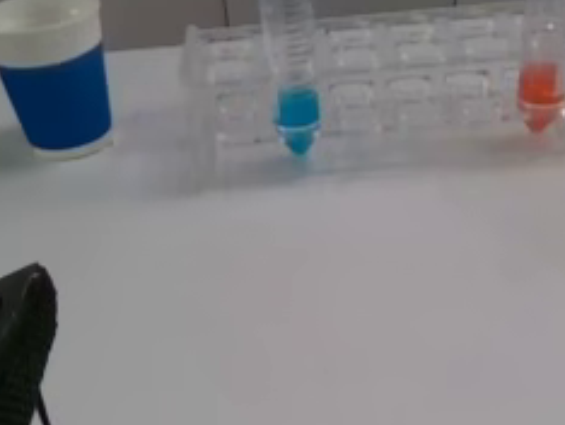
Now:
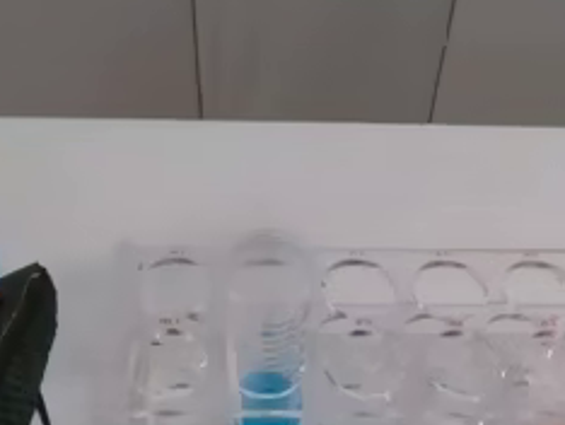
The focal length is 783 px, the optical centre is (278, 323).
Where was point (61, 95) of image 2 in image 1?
hidden
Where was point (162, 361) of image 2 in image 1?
[224, 76]
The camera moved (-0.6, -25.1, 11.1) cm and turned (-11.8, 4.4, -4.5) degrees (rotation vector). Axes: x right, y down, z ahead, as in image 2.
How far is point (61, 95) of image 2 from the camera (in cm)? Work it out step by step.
In image 1: hidden, so can't triangulate
Depth ~ 121.4 cm
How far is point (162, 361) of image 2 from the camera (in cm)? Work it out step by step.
In image 1: (224, 76)
Lens distortion: small
With the camera's turn undone = (224, 76) rotated by (11.8, -4.4, 4.5) degrees = (183, -126)
Parallax in y = -126 - 361 = -487 px
Pixels from centre = -126 - 323 = -449 px
Depth = (focal length * move down - pixels from centre * move ahead) / parallax = (783 * (-25.1) - (-449) * 11.1) / (-487) = (-19653.3 - (-4983.9)) / (-487) = -14669.4 / (-487) = 30.1 cm
